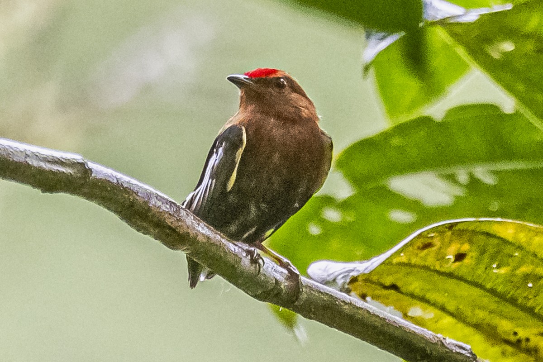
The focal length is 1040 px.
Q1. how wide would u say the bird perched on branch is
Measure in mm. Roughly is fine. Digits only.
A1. 45

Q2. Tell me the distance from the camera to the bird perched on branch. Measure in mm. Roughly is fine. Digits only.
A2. 396

